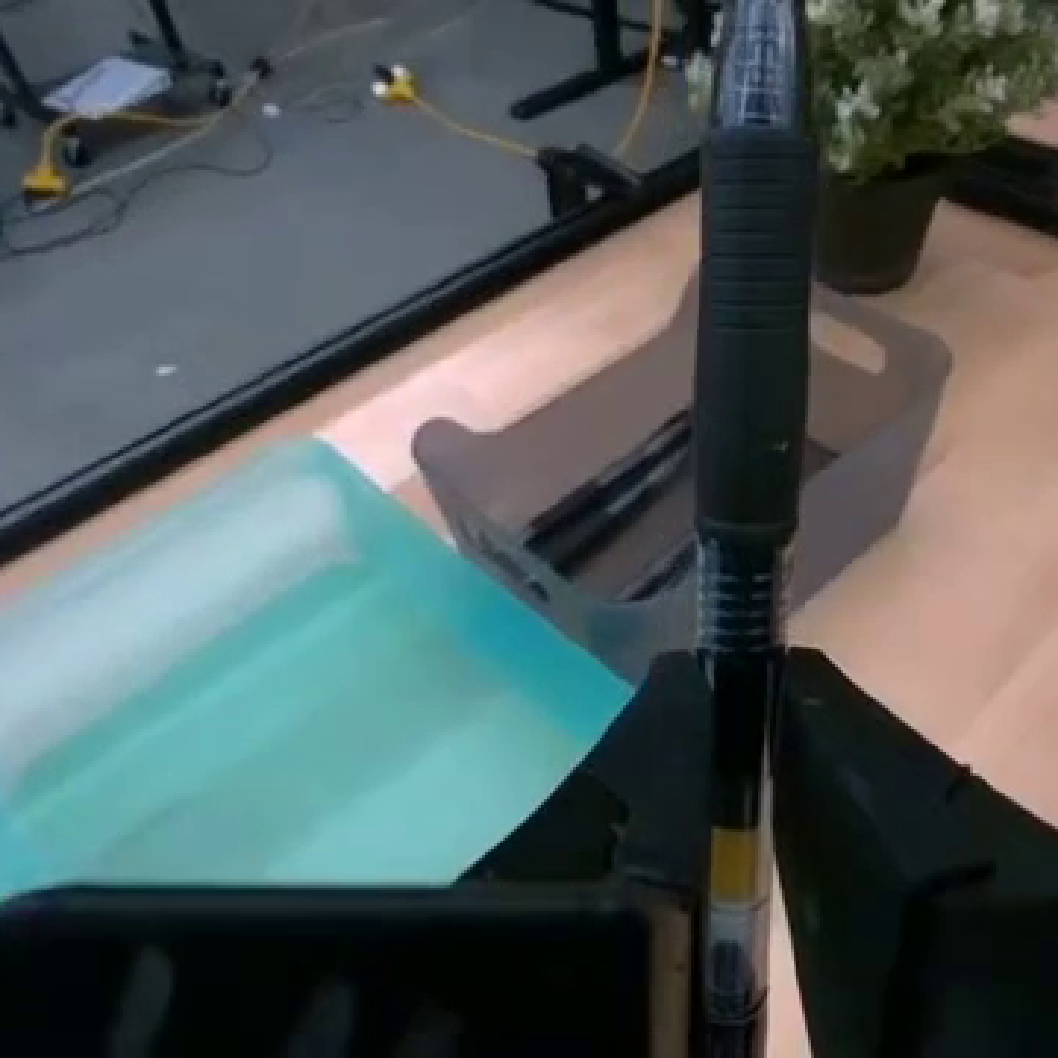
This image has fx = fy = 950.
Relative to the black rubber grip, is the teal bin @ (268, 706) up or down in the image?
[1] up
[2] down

[2]

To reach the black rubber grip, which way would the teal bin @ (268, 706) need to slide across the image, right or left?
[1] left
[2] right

[2]

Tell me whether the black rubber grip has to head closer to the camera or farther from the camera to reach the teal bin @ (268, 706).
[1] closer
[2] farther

[2]

